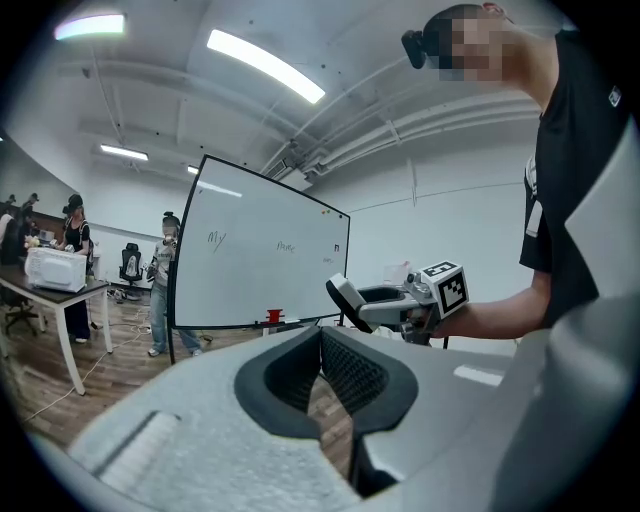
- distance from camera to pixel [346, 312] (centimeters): 24
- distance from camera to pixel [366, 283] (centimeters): 181
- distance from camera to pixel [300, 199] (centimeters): 103
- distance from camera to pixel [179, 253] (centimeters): 56
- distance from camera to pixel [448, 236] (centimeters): 128
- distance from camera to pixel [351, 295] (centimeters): 23
